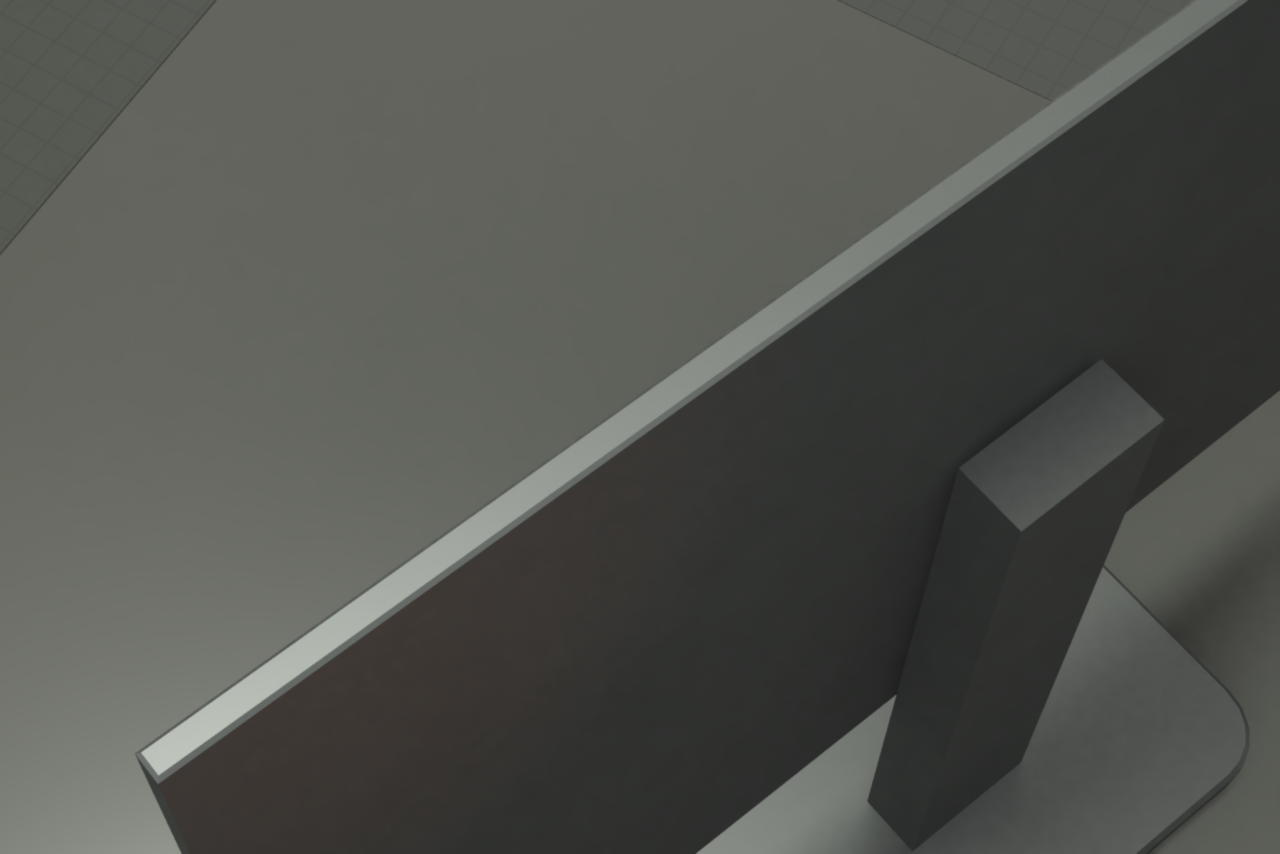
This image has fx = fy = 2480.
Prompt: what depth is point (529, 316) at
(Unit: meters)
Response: 1.029

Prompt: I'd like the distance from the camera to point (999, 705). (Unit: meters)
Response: 0.824

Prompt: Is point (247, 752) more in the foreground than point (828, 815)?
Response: Yes

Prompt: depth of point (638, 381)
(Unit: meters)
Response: 1.015

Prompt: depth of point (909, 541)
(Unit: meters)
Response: 0.709

